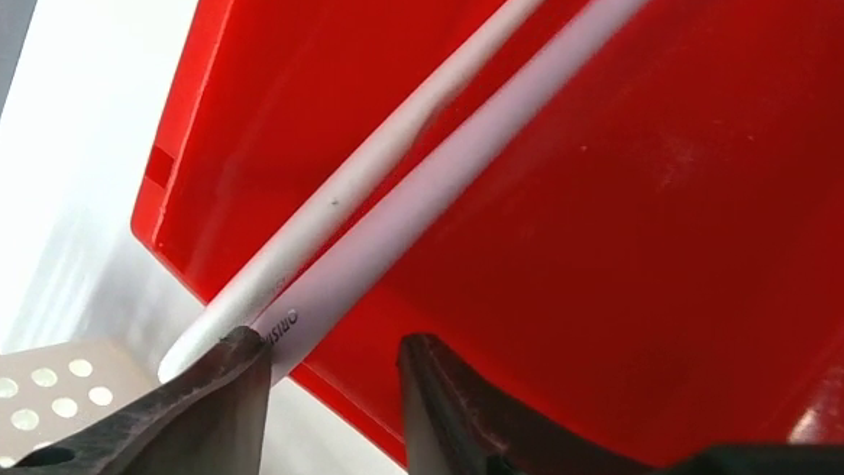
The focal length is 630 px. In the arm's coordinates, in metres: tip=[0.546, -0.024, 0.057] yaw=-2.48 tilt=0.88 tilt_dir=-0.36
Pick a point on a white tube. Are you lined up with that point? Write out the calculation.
White tube: at (340, 277)
Spot straight below the gripper: (396, 319)
Offset right in the image ~ 0.010 m (measured parallel to the ground, though from here the point appears left of the landing spot)
Offset up in the image ~ 0.019 m
Image right, in the arm's axes = (cos(yaw), sin(yaw)) = (cos(-2.48), sin(-2.48)) = (-0.789, -0.614)
Image up, in the arm's axes = (-sin(yaw), cos(yaw)) = (0.614, -0.789)
Move = offset right * image right + offset up * image up = 0.010 * (-0.789, -0.614) + 0.019 * (0.614, -0.789) = (0.004, -0.021) m
New position = tip + move = (0.546, -0.024) + (0.004, -0.021) = (0.550, -0.045) m
Length of the move = sqrt(0.004**2 + (-0.021)**2) = 0.021 m
Lined up (within 0.02 m)? 0.021 >= 0.02, so no
